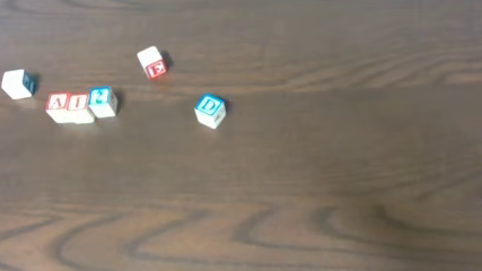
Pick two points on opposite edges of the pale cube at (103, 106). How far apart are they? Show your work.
True span ≈ 4.3 cm
Opposite edges: (103, 87), (103, 117)
Apparent span = 117 - 87 = 30 px
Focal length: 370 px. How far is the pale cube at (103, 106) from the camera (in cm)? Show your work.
Distance = focal length * true span / apparent span = 370 * 4.3 / 30 = 53.0 cm
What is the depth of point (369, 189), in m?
0.456
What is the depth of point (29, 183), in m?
0.500
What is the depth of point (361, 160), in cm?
47.4
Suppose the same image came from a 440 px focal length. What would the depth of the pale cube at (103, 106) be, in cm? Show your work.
Distance = focal length * true span / apparent span = 440 * 4.3 / 30 = 63.1 cm
